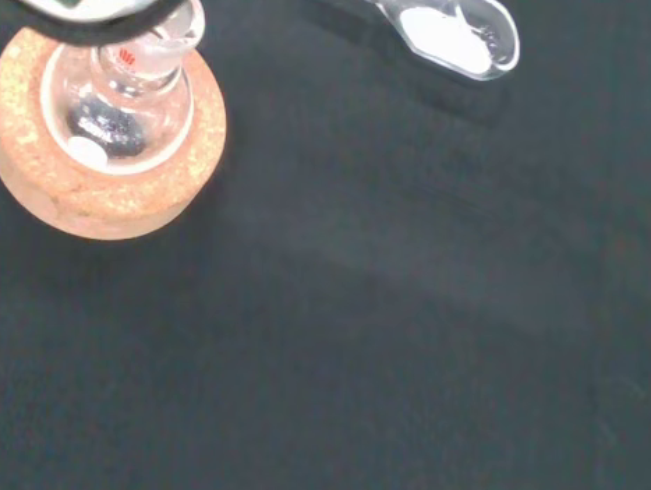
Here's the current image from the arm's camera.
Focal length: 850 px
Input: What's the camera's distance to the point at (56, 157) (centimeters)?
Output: 27.7
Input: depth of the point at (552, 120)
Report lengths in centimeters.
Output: 41.3
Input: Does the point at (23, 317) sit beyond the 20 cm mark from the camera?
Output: yes
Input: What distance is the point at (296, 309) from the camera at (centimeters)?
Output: 32.9
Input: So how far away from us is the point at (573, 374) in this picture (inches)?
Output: 14.8
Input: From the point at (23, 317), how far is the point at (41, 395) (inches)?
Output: 1.1
